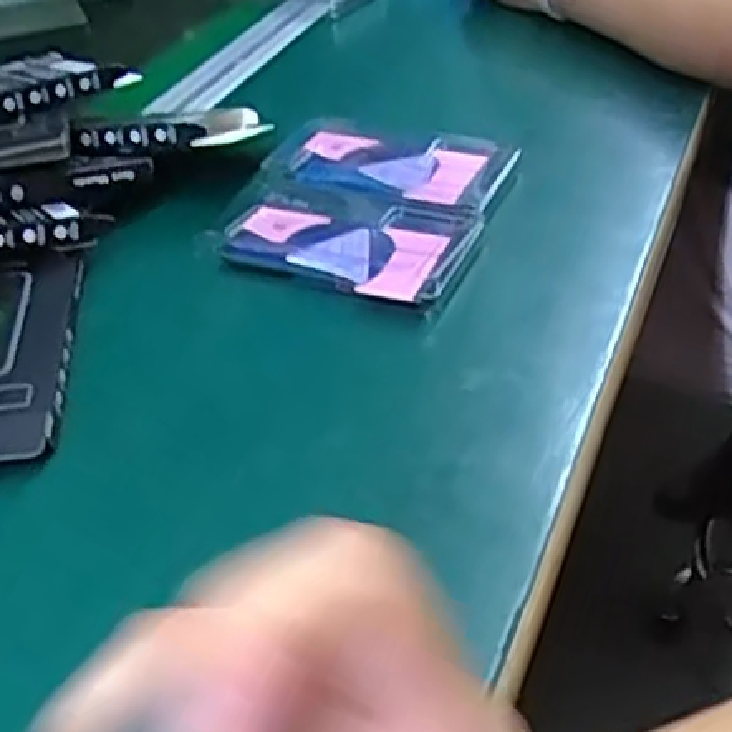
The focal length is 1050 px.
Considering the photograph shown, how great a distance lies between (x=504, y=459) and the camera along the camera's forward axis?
1.321 feet

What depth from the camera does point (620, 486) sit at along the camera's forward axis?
3.683ft

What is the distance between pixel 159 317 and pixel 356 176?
14.5cm

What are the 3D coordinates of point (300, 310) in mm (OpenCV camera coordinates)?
(-30, -25, 480)

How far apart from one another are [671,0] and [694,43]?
39 millimetres

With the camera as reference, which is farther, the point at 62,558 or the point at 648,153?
the point at 648,153

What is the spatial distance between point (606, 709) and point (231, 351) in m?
0.83

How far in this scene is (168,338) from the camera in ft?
1.53

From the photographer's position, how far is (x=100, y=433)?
1.389 ft

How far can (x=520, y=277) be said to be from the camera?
495 millimetres

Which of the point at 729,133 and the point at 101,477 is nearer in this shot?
the point at 101,477

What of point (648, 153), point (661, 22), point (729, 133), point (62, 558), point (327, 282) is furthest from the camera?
point (729, 133)

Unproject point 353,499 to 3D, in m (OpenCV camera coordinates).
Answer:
(-0.004, 0.049, 0.393)

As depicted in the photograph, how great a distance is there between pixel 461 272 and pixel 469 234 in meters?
0.03

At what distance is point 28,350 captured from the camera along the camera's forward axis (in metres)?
0.45

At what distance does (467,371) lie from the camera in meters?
0.44

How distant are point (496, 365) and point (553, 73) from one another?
0.33 metres

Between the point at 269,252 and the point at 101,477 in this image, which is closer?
the point at 101,477

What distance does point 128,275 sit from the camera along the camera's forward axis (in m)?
0.51

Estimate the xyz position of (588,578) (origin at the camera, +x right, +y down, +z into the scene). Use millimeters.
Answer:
(241, 229, 1147)

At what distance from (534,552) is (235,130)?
34.2 centimetres

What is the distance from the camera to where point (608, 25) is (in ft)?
2.25

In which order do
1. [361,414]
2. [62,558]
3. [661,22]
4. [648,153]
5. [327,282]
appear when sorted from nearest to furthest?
[62,558] → [361,414] → [327,282] → [648,153] → [661,22]
